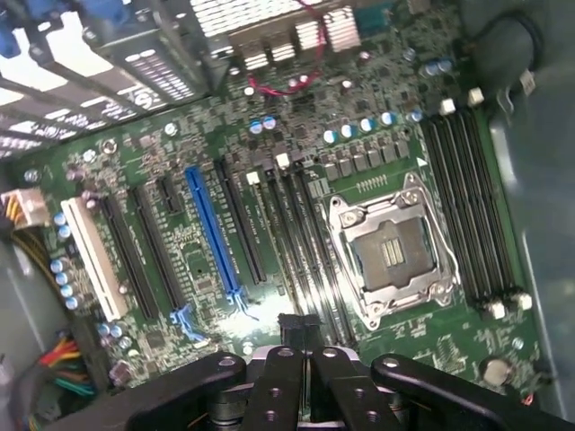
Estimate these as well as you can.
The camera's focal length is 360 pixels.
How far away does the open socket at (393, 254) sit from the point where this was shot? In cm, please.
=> Around 25 cm
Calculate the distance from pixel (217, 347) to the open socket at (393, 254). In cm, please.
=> Around 14 cm
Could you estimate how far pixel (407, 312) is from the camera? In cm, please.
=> Around 26 cm
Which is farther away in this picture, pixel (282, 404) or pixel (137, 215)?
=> Pixel (137, 215)
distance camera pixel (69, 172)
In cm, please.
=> Around 23 cm
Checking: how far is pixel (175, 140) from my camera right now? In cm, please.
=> Around 24 cm
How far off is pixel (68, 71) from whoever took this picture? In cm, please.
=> Around 14 cm
